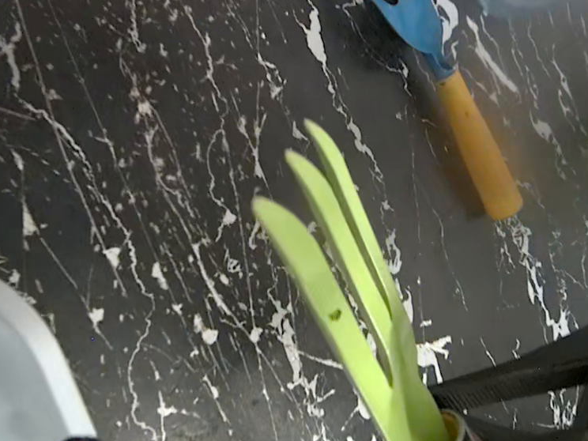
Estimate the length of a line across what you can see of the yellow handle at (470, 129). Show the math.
True span ≈ 9.5 cm
Endpoints: (447, 77), (509, 215)
Apparent span = sqrt((509 - 447)^2 + (215 - 77)^2) = 151 px
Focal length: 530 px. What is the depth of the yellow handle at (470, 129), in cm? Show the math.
Depth = focal length * true span / apparent span = 530 * 9.5 / 151 = 33.3 cm
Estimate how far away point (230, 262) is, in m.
0.238
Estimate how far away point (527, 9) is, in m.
0.387
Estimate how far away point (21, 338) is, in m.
0.129
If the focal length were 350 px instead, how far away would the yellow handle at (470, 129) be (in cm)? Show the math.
Depth = focal length * true span / apparent span = 350 * 9.5 / 151 = 22.0 cm
